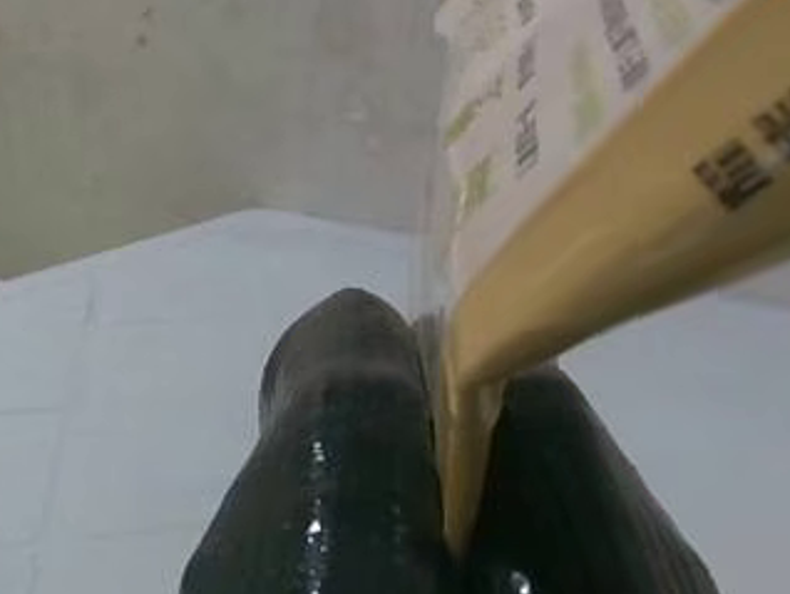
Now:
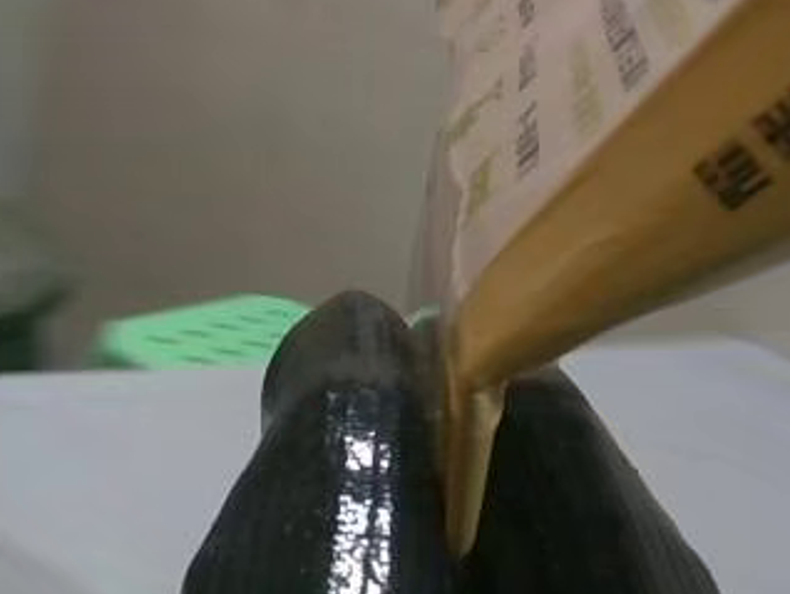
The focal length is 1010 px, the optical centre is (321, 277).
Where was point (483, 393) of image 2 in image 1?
on the gripper
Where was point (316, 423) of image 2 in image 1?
on the gripper
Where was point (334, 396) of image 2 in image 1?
on the gripper
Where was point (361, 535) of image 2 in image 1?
moved
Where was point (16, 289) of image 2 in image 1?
out of view
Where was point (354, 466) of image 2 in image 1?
moved
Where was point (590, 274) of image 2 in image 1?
on the gripper
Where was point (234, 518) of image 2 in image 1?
on the gripper
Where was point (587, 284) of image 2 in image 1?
on the gripper
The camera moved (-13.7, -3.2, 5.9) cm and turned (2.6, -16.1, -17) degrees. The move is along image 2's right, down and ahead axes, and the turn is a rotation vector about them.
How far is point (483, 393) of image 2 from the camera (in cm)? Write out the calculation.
Match in image 1: it moves with the camera, so can't triangulate
Depth by eye: about 6.6 cm
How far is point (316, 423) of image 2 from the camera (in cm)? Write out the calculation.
Match in image 1: it moves with the camera, so can't triangulate
Depth by eye: about 6.7 cm
